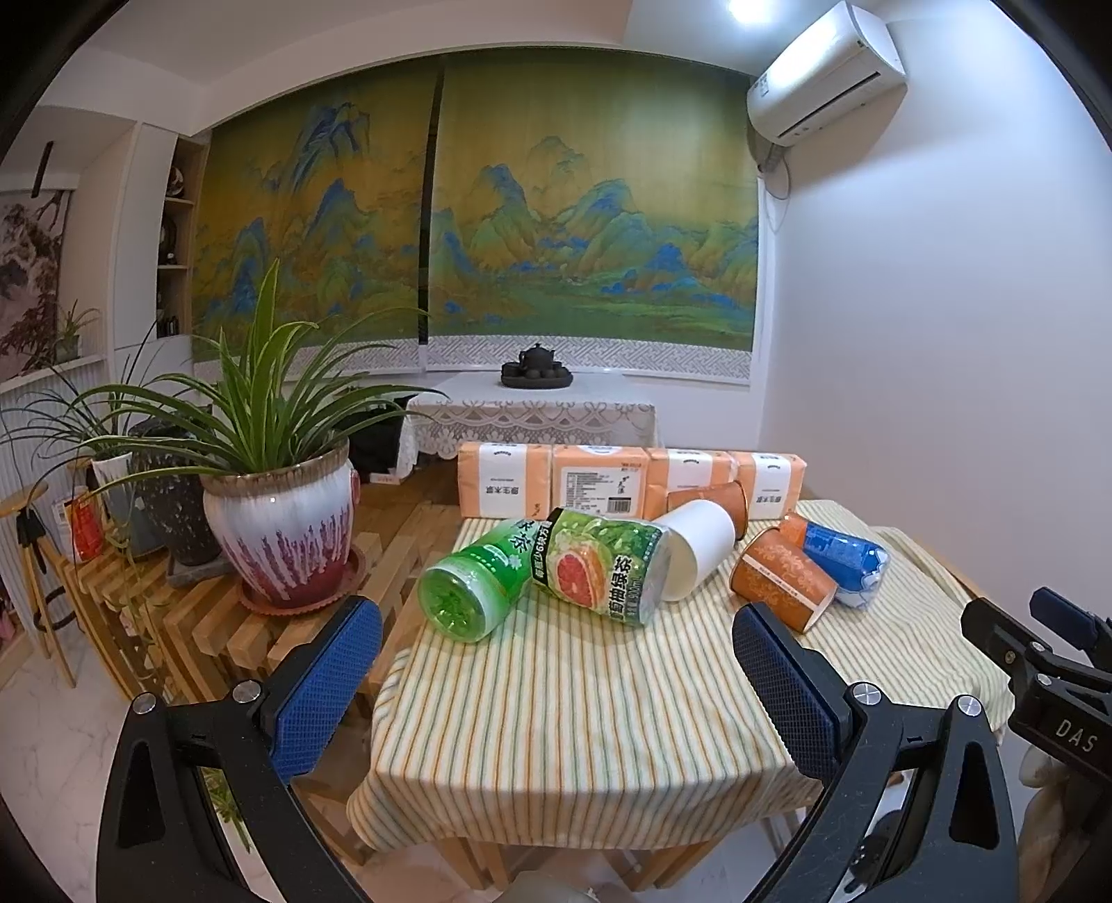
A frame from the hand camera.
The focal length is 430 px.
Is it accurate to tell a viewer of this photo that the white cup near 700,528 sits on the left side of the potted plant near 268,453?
no
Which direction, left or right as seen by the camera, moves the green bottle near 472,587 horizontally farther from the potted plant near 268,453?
right
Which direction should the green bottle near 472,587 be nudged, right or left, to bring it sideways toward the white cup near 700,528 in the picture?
right
